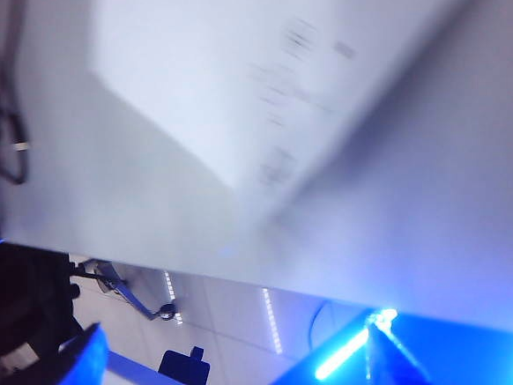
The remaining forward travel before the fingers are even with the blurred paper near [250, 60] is 11.5 centimeters.
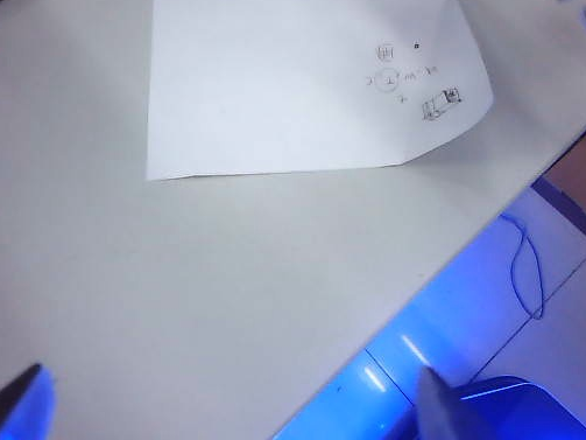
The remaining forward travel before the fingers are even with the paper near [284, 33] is 27.8 centimeters.
